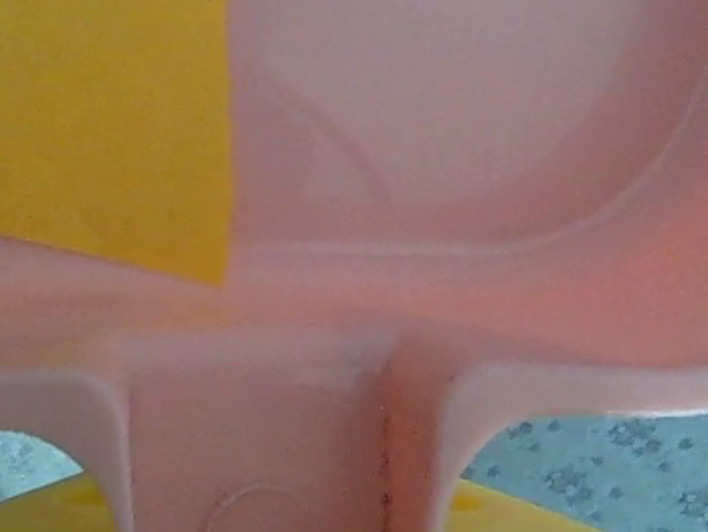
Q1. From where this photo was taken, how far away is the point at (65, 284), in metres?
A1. ~0.081 metres.

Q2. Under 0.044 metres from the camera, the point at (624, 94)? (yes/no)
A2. No.

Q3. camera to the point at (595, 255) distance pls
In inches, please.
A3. ~3.7 inches.

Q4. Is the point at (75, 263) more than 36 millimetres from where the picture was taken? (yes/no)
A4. Yes.

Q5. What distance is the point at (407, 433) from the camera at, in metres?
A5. ~0.066 metres.

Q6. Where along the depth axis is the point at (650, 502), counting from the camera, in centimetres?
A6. ~84.7 centimetres.

